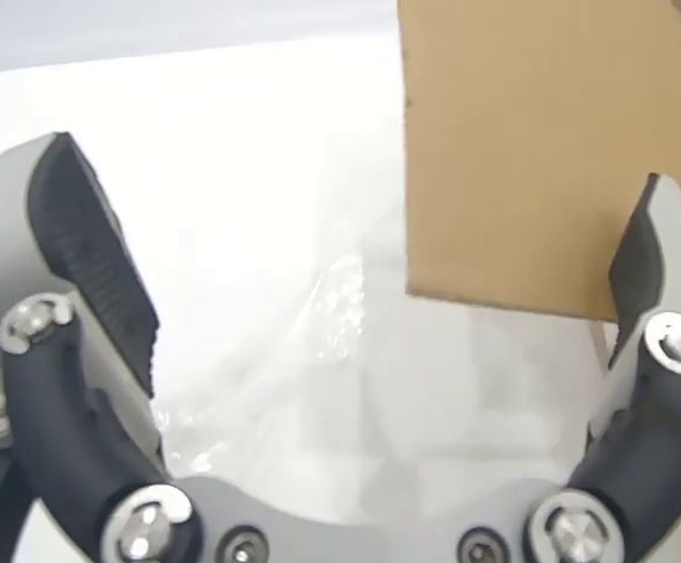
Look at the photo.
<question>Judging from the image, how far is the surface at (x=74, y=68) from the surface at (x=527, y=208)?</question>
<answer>15.8 inches</answer>
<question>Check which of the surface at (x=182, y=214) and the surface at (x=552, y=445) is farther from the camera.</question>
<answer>The surface at (x=182, y=214)</answer>
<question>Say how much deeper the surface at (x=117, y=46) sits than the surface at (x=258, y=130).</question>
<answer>41.8 inches</answer>
